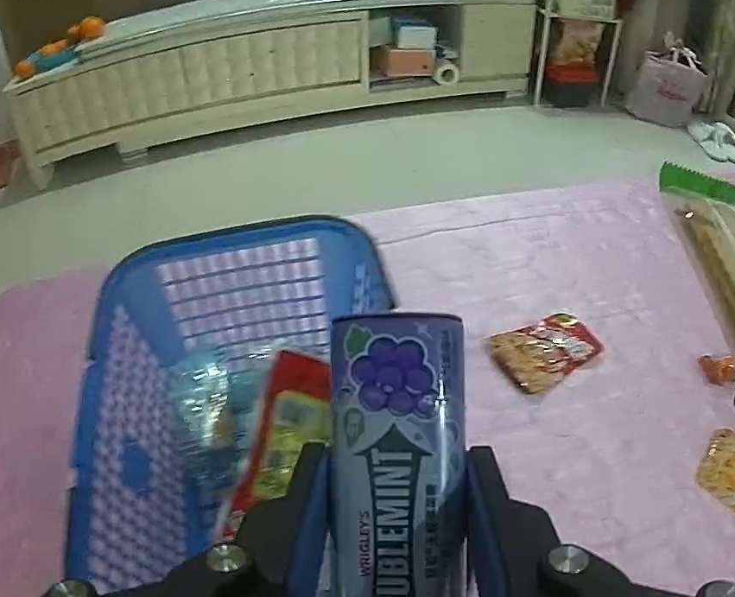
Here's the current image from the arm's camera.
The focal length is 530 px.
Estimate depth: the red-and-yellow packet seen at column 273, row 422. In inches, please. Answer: 12.1 inches
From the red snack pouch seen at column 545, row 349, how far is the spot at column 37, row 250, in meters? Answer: 1.341 meters
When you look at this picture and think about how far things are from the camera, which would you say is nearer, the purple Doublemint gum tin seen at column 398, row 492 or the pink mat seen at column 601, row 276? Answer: the purple Doublemint gum tin
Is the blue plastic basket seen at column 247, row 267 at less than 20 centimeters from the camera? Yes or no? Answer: no
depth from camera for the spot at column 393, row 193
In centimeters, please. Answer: 133.3 centimeters
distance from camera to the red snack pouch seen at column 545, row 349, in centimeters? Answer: 40.7 centimeters
